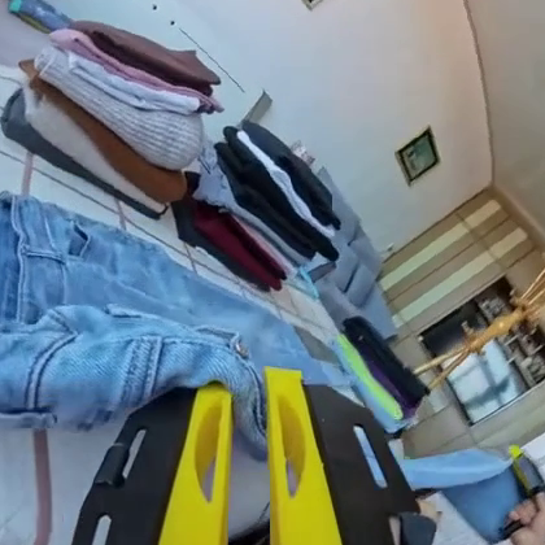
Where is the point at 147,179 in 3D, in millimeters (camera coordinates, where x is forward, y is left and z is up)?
(733, 251, 202)

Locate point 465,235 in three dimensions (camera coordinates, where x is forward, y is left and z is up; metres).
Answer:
(4.696, -2.600, 0.618)

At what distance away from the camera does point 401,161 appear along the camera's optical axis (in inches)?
150.99

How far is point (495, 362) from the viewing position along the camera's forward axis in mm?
4221

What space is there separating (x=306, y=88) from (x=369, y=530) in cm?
321.3

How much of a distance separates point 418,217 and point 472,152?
109.9cm

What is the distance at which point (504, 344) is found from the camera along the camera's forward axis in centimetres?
423.9

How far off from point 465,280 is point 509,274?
0.595 m

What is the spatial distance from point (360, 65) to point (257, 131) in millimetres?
2473

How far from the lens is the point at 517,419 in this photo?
360.8 centimetres

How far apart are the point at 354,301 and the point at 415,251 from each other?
1.489m

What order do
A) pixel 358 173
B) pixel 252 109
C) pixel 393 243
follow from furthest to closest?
pixel 393 243 → pixel 358 173 → pixel 252 109

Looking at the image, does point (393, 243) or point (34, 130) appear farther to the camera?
point (393, 243)

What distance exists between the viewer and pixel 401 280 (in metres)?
4.944

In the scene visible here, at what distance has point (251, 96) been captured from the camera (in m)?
2.701

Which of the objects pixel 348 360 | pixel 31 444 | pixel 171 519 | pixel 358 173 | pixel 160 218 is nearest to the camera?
pixel 171 519

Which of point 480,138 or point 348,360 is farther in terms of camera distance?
point 480,138

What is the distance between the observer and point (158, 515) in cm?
6.2

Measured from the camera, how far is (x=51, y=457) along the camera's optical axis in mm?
255

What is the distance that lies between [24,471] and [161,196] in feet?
2.118

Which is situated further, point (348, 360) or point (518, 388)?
point (518, 388)

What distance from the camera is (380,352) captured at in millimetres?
1252

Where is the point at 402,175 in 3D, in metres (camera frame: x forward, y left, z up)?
(3.994, -1.444, 1.124)
